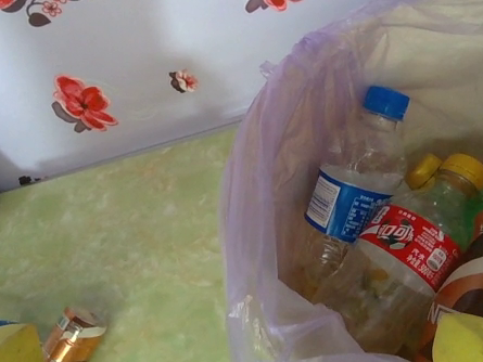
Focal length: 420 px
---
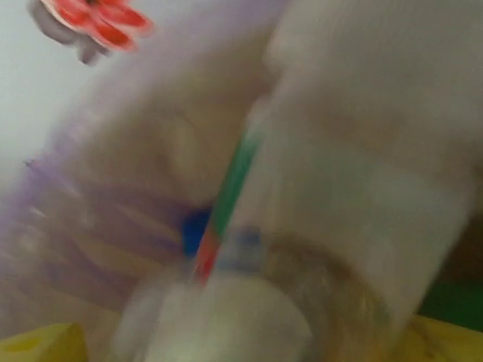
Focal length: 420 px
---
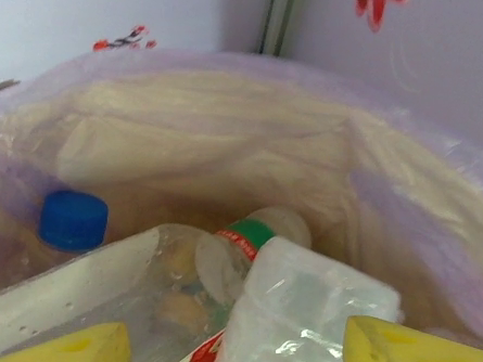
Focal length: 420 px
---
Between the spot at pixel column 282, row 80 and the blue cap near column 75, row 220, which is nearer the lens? The spot at pixel column 282, row 80.
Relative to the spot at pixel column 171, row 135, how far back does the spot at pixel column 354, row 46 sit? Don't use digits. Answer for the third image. Nine inches.
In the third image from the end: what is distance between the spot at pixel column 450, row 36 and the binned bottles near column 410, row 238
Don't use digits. Five inches.
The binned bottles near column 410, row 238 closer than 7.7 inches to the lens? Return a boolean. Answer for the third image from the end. False
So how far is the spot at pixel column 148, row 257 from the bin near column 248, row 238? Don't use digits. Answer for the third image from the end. Sixteen inches.
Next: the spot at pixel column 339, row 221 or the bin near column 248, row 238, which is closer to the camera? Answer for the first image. The bin near column 248, row 238.
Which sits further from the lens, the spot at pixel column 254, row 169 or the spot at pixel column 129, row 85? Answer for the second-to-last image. The spot at pixel column 129, row 85.
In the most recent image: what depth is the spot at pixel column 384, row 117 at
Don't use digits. Six inches.
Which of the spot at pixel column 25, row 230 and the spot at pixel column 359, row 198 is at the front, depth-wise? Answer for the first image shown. The spot at pixel column 359, row 198.
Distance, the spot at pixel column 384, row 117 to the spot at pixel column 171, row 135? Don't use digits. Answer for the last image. Three inches.
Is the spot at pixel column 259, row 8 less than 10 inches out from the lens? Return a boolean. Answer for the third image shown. False
